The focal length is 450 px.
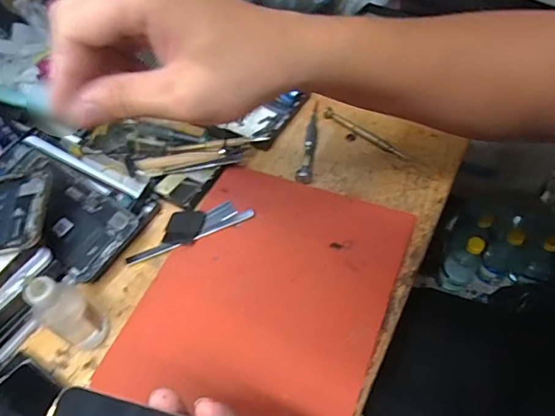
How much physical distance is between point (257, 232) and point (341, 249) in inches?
3.20

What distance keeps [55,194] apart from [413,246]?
0.343 metres

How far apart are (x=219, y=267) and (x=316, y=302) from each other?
0.094m

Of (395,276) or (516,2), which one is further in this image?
(516,2)

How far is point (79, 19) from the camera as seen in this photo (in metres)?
0.203

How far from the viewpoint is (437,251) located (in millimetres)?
1046

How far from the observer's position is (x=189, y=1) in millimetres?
211

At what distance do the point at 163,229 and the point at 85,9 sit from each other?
27.2 centimetres

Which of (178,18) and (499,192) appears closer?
(178,18)

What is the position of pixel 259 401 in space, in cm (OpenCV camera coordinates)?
(-1.4, 14.8, 34.7)

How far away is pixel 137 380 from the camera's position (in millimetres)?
359

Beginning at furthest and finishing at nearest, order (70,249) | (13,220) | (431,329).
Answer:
(431,329) > (70,249) > (13,220)

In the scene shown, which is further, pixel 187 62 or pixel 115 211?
pixel 115 211

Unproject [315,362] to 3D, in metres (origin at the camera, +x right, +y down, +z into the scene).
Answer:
(0.030, 0.123, 0.361)

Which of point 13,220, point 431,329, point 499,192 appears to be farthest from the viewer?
point 499,192

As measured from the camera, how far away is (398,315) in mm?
383

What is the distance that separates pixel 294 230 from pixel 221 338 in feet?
0.396

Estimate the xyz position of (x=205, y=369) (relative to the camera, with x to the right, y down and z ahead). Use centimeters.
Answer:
(-5.7, 12.9, 36.3)

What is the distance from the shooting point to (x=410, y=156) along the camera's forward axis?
1.573ft

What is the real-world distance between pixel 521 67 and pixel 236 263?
27.2cm

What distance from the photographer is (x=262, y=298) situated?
0.398m

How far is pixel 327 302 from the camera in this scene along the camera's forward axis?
38.7 cm

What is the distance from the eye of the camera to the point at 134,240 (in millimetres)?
444
